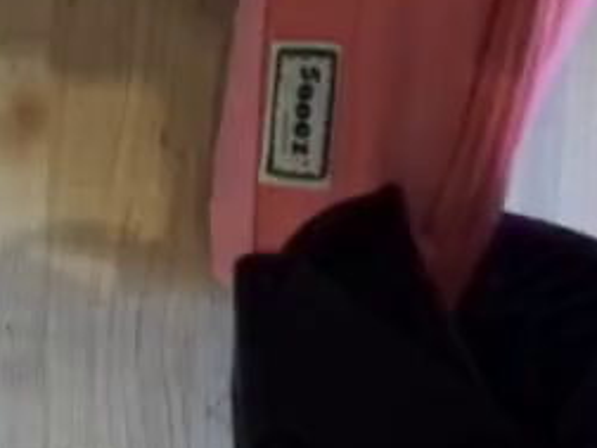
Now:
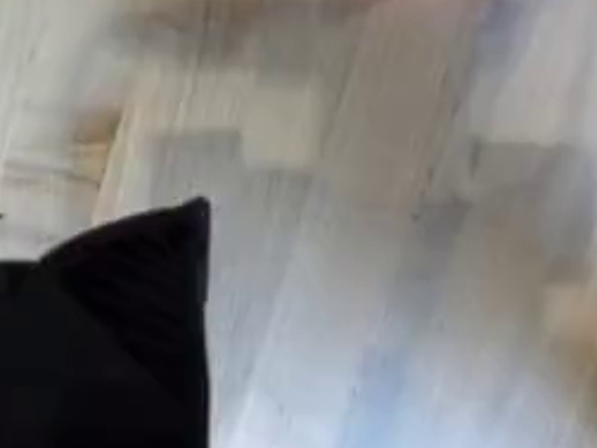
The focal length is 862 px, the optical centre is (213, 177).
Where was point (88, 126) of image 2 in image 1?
out of view
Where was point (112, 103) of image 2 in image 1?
out of view
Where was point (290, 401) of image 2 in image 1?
out of view
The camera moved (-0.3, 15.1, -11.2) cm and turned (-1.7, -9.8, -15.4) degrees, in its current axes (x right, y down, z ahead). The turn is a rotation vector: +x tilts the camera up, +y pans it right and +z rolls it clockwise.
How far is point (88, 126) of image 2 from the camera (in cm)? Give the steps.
Same point in image 1: out of view, so can't triangulate
Depth by eye ≈ 39.3 cm
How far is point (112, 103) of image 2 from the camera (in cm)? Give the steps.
Same point in image 1: out of view, so can't triangulate
Depth by eye ≈ 39.1 cm
